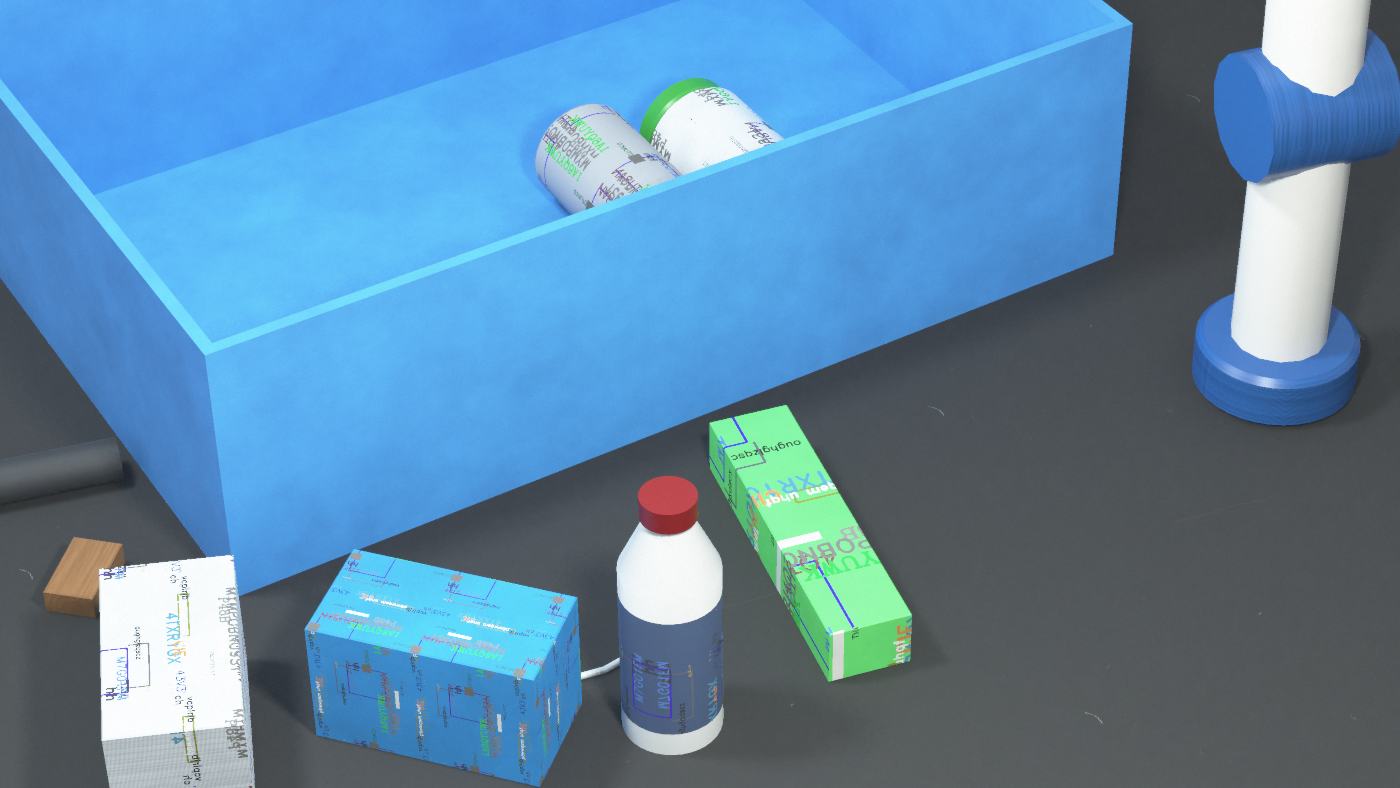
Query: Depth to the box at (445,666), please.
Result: 1.69 meters
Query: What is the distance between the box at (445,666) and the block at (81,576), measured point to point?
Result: 0.26 meters
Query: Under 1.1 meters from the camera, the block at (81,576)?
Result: no
